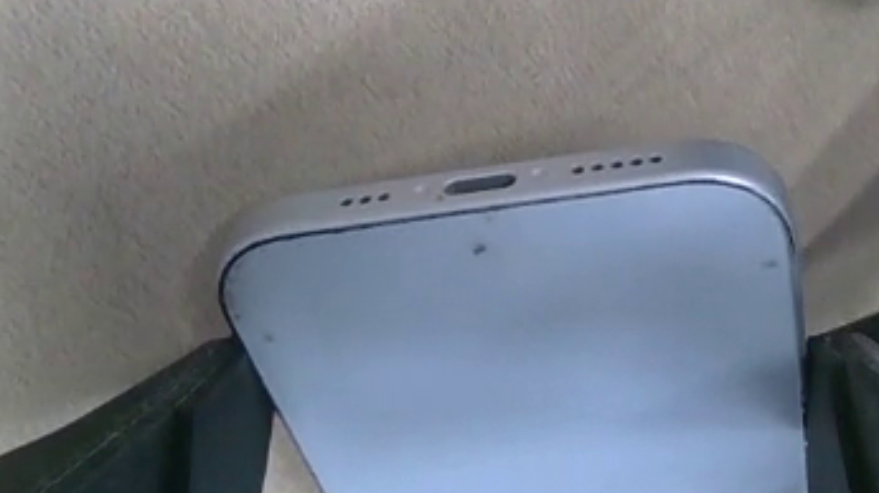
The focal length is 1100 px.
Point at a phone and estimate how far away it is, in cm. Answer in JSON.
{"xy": [519, 324], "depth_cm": 13.4}
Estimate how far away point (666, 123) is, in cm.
17.8
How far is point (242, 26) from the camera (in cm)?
13.4
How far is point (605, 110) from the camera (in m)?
0.170
